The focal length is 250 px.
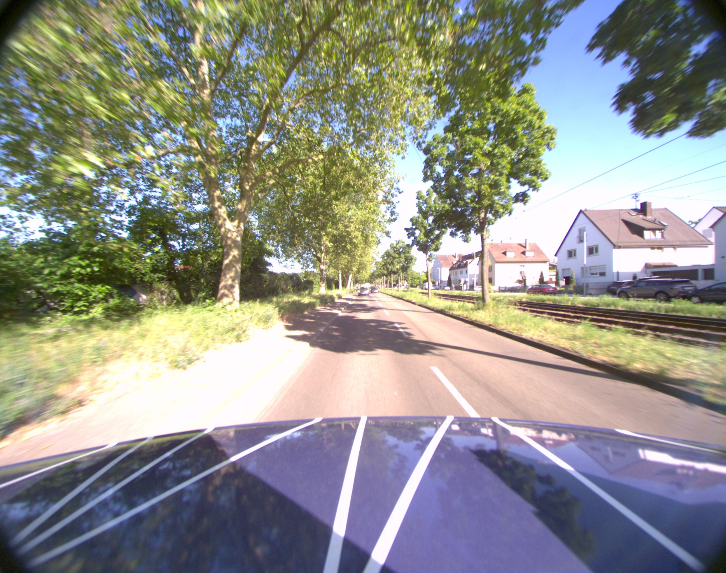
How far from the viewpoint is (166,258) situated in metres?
12.6

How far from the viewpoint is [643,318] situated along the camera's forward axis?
11.8 meters

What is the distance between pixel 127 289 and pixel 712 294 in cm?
3216

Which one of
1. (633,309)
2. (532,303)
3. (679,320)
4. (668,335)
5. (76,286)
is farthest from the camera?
(532,303)

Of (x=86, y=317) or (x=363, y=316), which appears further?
(x=363, y=316)

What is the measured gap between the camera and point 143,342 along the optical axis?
16.2ft

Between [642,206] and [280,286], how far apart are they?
49.3 meters

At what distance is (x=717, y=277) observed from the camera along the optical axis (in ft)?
72.7

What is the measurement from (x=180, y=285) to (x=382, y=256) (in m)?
58.6

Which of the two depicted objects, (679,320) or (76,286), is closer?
(76,286)

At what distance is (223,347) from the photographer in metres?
6.29

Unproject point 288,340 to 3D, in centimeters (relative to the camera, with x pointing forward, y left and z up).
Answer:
(767, 227, -155)

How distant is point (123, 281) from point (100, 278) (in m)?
0.80

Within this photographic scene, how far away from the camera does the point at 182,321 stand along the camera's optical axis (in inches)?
266

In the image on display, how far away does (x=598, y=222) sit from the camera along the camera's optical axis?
33.9 m

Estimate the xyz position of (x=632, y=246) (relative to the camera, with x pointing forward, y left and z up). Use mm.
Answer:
(30950, -32587, 5244)

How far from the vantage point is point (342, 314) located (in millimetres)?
15841

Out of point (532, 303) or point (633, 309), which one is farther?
point (532, 303)

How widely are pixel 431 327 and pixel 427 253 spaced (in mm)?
12468

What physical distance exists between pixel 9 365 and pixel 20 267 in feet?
27.3

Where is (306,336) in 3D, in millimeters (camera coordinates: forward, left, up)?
(8333, 1894, -1531)

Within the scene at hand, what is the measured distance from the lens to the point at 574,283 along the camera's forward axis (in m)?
33.2

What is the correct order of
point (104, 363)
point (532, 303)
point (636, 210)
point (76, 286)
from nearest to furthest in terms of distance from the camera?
1. point (104, 363)
2. point (76, 286)
3. point (532, 303)
4. point (636, 210)
